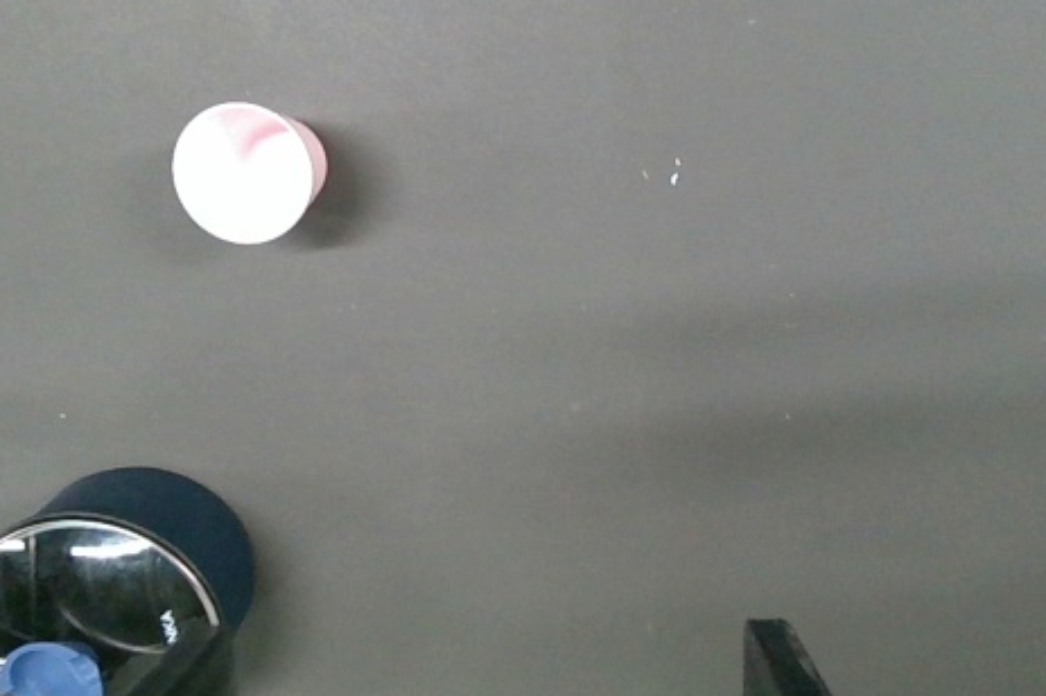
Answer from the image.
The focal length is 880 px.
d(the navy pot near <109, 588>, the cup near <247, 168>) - 0.293 m
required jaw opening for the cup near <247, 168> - 0.083 m
